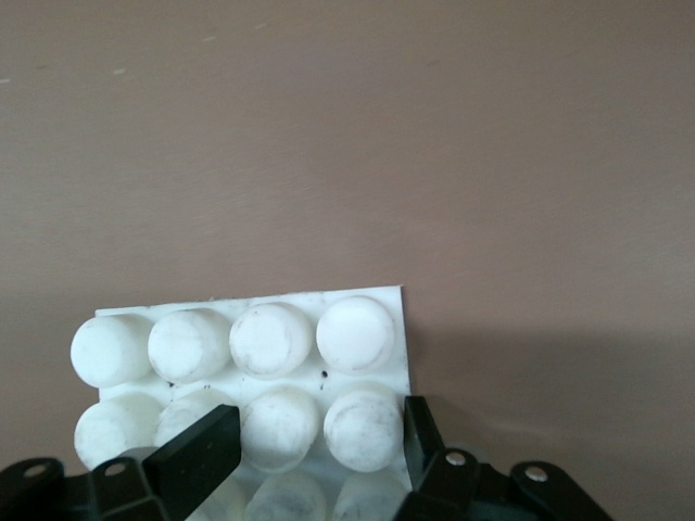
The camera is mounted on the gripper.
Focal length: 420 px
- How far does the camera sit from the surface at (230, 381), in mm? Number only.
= 159
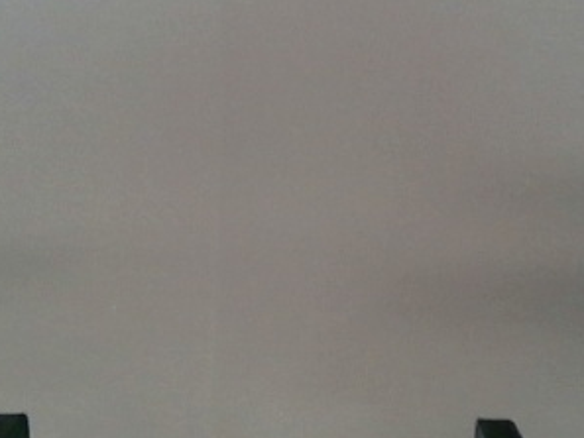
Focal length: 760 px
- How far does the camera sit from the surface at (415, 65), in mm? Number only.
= 565
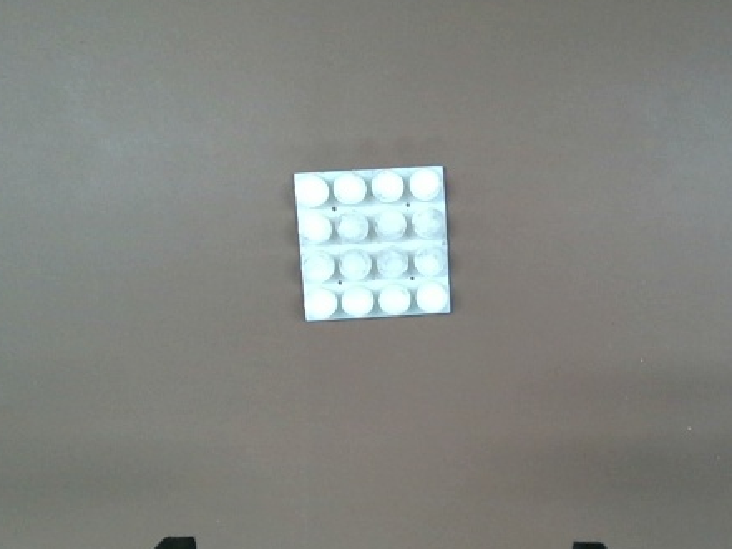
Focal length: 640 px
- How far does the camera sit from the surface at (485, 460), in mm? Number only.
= 574
